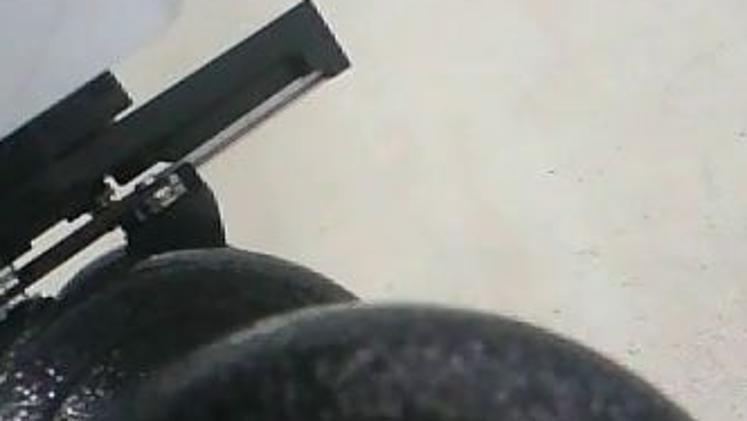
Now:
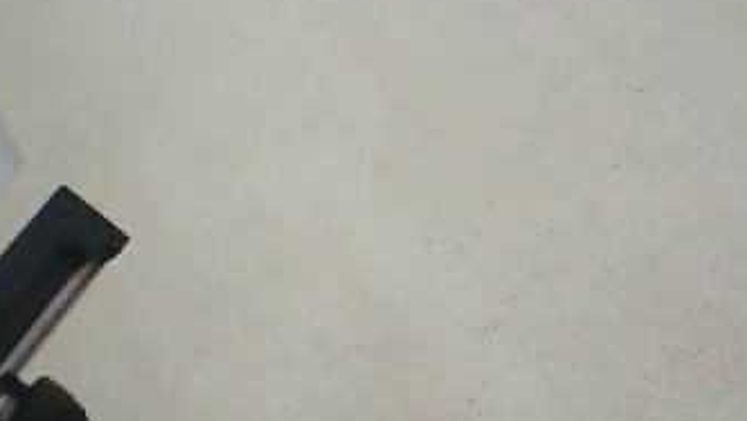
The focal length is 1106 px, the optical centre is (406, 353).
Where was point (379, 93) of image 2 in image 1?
[538, 37]
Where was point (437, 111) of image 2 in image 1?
[588, 61]
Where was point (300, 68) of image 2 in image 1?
[471, 3]
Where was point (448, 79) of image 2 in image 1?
[605, 36]
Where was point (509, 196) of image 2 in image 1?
[636, 145]
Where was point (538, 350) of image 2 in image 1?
[630, 279]
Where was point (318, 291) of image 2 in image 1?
[442, 196]
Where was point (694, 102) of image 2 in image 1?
out of view
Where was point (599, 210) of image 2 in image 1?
[716, 171]
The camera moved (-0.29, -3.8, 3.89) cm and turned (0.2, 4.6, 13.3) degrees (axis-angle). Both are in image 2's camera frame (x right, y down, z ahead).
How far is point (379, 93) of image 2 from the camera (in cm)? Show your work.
In image 1: (538, 37)
Lens distortion: small
Without the rotation = (538, 37) rotated by (-0.2, -4.6, -13.3) degrees = (374, 31)
Disparity in y = 31 - 93 = -62 px
Pixels from centre = 31 - 353 = -322 px
Depth = (focal length × move down - pixels from centre × move ahead) / disparity = (1106 × (-3.8) - (-322) × 3.89) / (-62) = (-4202.8 - (-1252.58)) / (-62) = -2950.22 / (-62) = 47.6 cm
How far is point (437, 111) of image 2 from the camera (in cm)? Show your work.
In image 1: (588, 61)
Lens distortion: small
Without the rotation = (588, 61) rotated by (-0.2, -4.6, -13.3) degrees = (428, 44)
Disparity in y = 44 - 111 = -67 px
Pixels from centre = 44 - 353 = -309 px
Depth = (focal length × move down - pixels from centre × move ahead) / disparity = (1106 × (-3.8) - (-309) × 3.89) / (-67) = (-4202.8 - (-1202.01)) / (-67) = -3000.79 / (-67) = 44.8 cm
